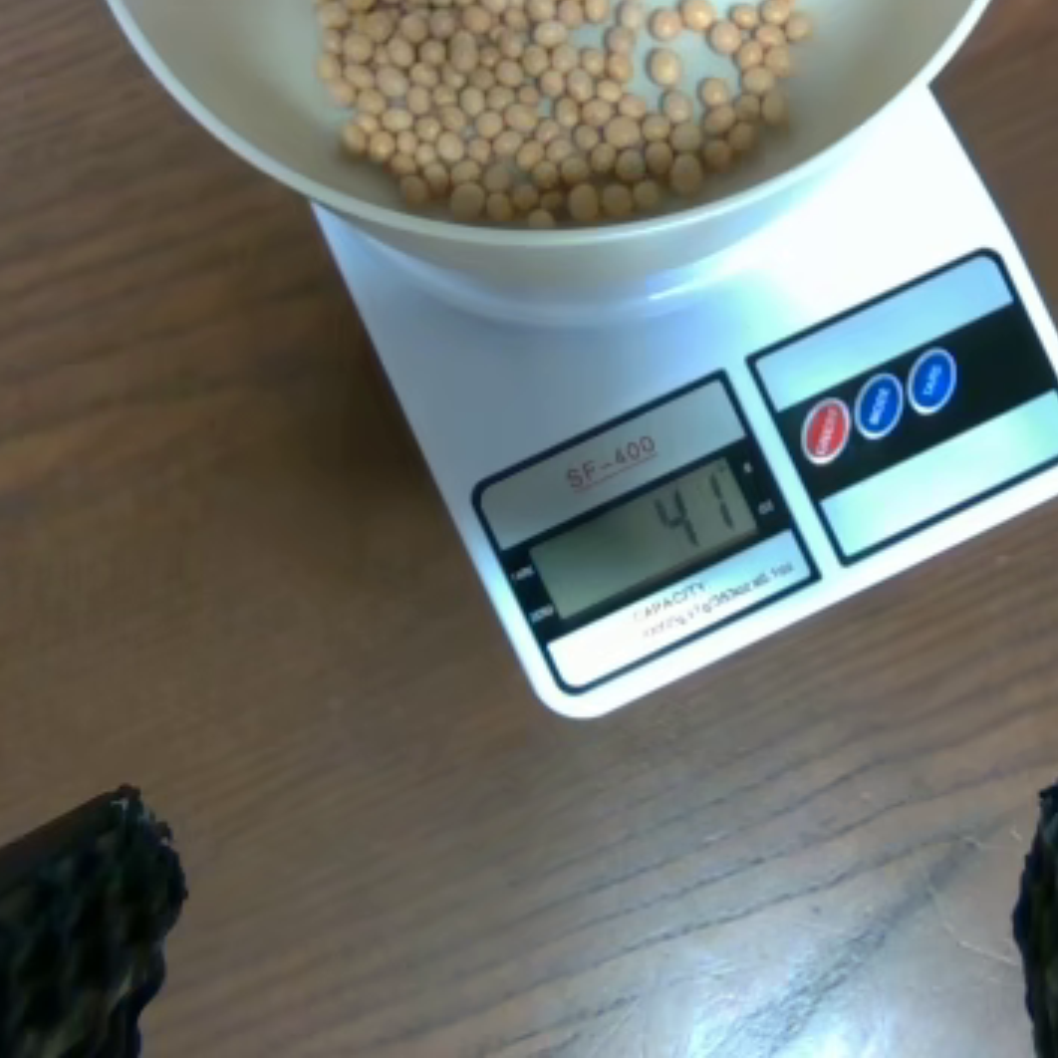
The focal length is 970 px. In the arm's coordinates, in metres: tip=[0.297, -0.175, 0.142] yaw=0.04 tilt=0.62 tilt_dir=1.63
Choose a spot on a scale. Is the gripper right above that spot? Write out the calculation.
Scale: pixel (727, 434)
Where the gripper would land: (606, 755)
Offset right in the picture ≈ 0.028 m
Offset up in the picture ≈ 0.077 m
Picture right, in the arm's axes = (cos(yaw), sin(yaw)) = (cos(0.04), sin(0.04)) = (0.999, 0.040)
Picture up, in the arm's axes = (-sin(yaw), cos(yaw)) = (-0.040, 0.999)
Move = offset right × picture right + offset up × picture up = 0.028 × (0.999, 0.040) + 0.077 × (-0.040, 0.999) = (0.025, 0.078) m
New position = tip + move = (0.297, -0.175) + (0.025, 0.078) = (0.322, -0.097) m
Length of the move = √(0.025² + 0.078²) = 0.082 m
Lined up (within 0.02 m)? 0.082 ≥ 0.02, so no
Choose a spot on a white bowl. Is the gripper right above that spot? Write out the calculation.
White bowl: pixel (222, 37)
Where the gripper would land: (606, 755)
Offset right in the picture ≈ -0.078 m
Offset up in the picture ≈ 0.146 m
Picture right, in the arm's axes = (cos(yaw), sin(yaw)) = (cos(0.04), sin(0.04)) = (0.999, 0.040)
Picture up, in the arm's axes = (-sin(yaw), cos(yaw)) = (-0.040, 0.999)
Move = offset right × picture right + offset up × picture up = -0.078 × (0.999, 0.040) + 0.146 × (-0.040, 0.999) = (-0.084, 0.143) m
New position = tip + move = (0.297, -0.175) + (-0.084, 0.143) = (0.213, -0.032) m
Length of the move = √((-0.084)² + 0.143²) = 0.166 m
Lined up (within 0.02 m)? 0.166 ≥ 0.02, so no
